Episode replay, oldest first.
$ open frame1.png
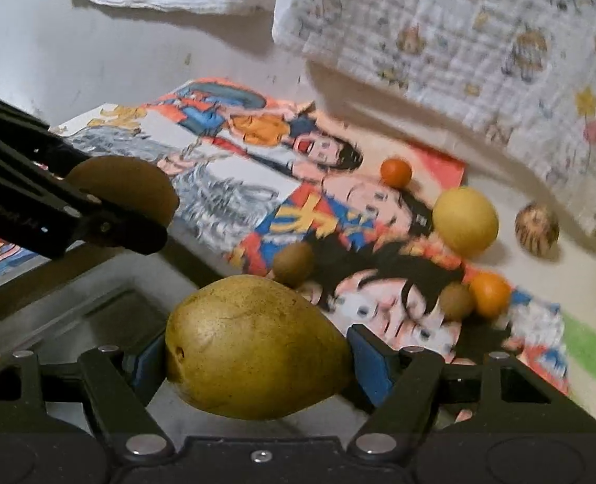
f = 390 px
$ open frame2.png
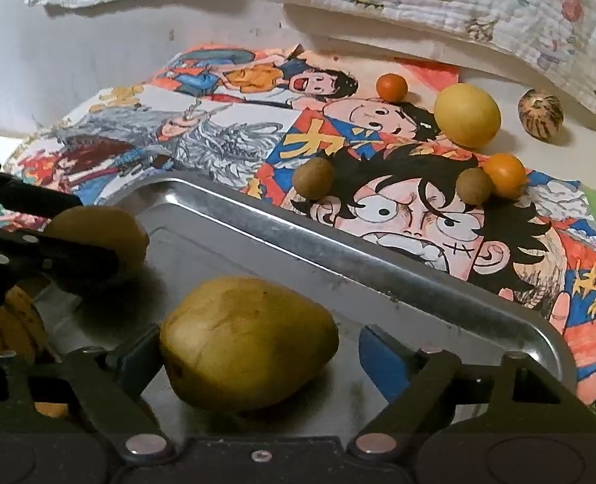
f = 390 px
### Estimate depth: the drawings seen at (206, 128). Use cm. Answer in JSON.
{"answer_cm": 35}

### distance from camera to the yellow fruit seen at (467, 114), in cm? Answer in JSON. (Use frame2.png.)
{"answer_cm": 29}

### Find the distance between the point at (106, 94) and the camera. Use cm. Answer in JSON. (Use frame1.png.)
{"answer_cm": 65}

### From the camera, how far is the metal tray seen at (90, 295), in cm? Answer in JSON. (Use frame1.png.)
{"answer_cm": 22}

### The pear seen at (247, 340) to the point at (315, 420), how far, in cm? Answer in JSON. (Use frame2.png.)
{"answer_cm": 7}

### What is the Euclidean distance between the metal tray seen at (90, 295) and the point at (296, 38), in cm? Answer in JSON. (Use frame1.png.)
{"answer_cm": 32}

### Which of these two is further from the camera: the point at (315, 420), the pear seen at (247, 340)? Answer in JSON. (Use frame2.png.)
{"answer": "point at (315, 420)"}

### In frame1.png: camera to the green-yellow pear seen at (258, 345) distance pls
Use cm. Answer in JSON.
{"answer_cm": 11}

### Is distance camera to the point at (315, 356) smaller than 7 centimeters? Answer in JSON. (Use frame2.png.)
{"answer": false}

